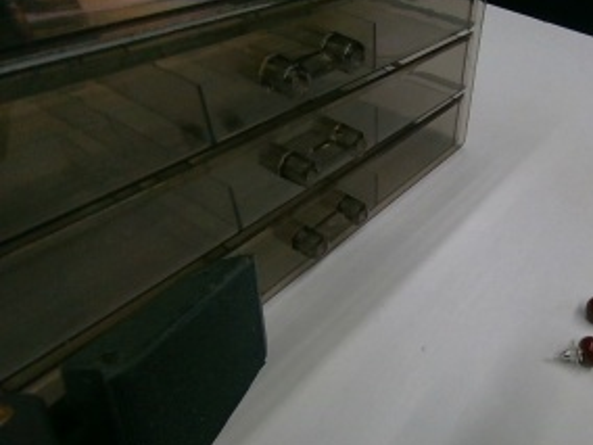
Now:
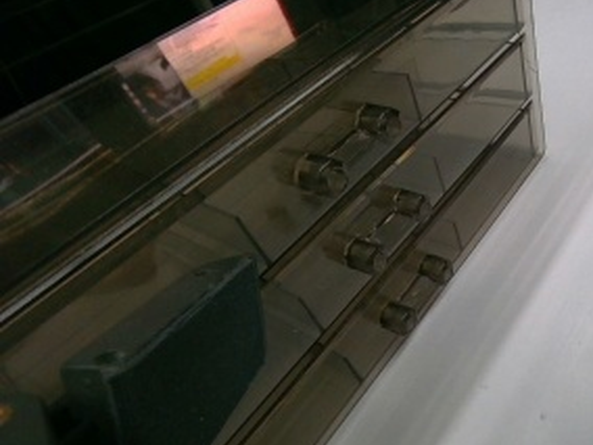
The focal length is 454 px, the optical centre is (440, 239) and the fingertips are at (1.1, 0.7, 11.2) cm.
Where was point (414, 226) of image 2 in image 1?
[347, 160]
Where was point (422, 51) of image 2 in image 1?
[377, 15]
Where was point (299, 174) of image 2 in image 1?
[265, 68]
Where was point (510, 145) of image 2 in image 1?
[433, 129]
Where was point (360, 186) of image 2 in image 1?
[308, 106]
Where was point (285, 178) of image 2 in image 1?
[248, 69]
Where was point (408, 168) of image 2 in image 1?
[348, 109]
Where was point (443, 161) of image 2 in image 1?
[382, 114]
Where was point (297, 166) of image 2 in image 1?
[264, 61]
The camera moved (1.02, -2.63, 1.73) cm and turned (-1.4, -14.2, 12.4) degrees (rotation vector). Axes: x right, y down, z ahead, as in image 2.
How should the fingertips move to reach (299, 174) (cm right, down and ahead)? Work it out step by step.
In image 1: (265, 68)
Lens distortion: small
Corrected for the turn = (265, 68) rotated by (1.4, 14.2, -12.4) degrees = (353, 95)
Shift in y = 95 - 174 = -79 px
Pixels from centre = 95 - 239 = -144 px
Depth = (focal length * move down - pixels from centre * move ahead) / shift = (454 * (-2.63) - (-144) * 1.73) / (-79) = (-1194.02 - (-249.12)) / (-79) = -944.9 / (-79) = 12.0 cm
Right of the camera = (x - centre x) * depth / focal length = (299 - 440) * 12.0 / 454 = -3.7 cm
Down from the camera = (y - centre y) * depth / focal length = (174 - 239) * 12.0 / 454 = -1.7 cm
From the fingertips = (right, down, depth) - fingertips = (-3.7, -1.7, 12.0) - (1.1, 0.7, 11.2) = (-4.8, -2.4, 0.8) cm
Between the fingers? no
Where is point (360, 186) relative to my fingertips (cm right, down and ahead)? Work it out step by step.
In image 1: (308, 106)
Lens distortion: small
Corrected for the turn = (308, 106) rotated by (1.4, 14.2, -12.4) degrees = (397, 119)
Shift in y = 119 - 186 = -67 px
Pixels from centre = 119 - 239 = -120 px
Depth = (focal length * move down - pixels from centre * move ahead) / shift = (454 * (-2.63) - (-120) * 1.73) / (-67) = (-1194.02 - (-207.6)) / (-67) = -986.42 / (-67) = 14.7 cm
Right of the camera = (x - centre x) * depth / focal length = (360 - 440) * 14.7 / 454 = -2.6 cm
Down from the camera = (y - centre y) * depth / focal length = (186 - 239) * 14.7 / 454 = -1.7 cm
From the fingertips = (right, down, depth) - fingertips = (-2.6, -1.7, 14.7) - (1.1, 0.7, 11.2) = (-3.7, -2.4, 3.5) cm
Between the fingers? no
